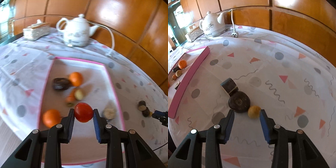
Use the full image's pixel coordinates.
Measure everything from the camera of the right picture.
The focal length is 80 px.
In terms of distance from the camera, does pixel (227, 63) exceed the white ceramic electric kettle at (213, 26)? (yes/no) No
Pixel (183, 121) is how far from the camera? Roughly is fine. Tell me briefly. It's 13 centimeters away.
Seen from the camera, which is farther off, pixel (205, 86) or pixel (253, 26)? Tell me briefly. That would be pixel (253, 26).
